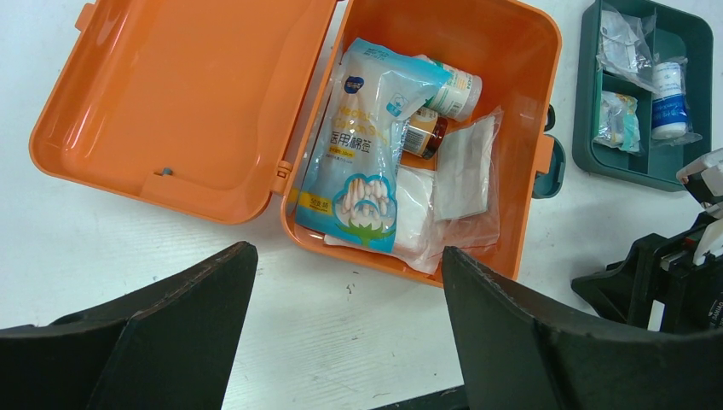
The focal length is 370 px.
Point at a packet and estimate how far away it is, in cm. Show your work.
Position in the image: (387, 81)
Opposite edges: (339, 237), (399, 54)
Apparent size = √((399 - 339)² + (237 - 54)²) = 193 px
True size ≈ 16.0 cm
Depth = focal length × true size / apparent size = 370 × 16.0 / 193 = 30.7 cm
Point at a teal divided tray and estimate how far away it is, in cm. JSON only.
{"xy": [681, 38], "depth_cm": 45.3}
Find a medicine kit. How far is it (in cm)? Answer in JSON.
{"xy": [169, 121], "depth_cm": 24.8}
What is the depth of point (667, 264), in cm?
26.7
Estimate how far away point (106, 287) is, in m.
0.30
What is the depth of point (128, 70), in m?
0.26
